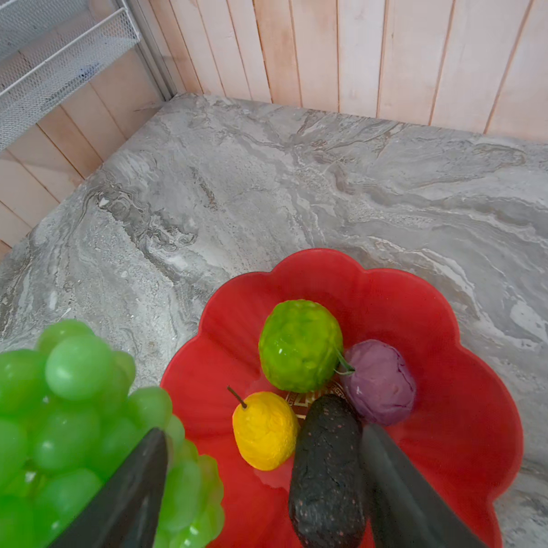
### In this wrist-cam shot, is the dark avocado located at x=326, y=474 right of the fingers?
Yes

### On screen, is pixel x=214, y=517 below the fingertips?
Yes

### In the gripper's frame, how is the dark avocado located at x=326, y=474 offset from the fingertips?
4.4 cm right / 11.0 cm down / 5.7 cm forward

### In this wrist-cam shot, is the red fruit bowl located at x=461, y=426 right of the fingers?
Yes

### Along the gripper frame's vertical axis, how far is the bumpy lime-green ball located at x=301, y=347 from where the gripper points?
6.5 cm down

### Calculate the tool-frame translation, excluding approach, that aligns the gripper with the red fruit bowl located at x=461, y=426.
14.0 cm right / 9.8 cm down

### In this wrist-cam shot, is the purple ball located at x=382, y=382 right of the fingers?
Yes

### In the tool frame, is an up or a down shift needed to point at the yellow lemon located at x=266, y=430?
Down

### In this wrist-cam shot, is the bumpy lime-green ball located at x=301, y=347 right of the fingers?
Yes

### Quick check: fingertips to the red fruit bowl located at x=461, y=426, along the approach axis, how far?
7.9 cm

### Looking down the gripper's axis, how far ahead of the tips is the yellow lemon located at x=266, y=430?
8.8 cm

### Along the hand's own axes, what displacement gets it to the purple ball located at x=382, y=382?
8.7 cm right / 7.5 cm down / 9.5 cm forward

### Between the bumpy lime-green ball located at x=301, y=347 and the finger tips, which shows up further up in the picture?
The bumpy lime-green ball located at x=301, y=347

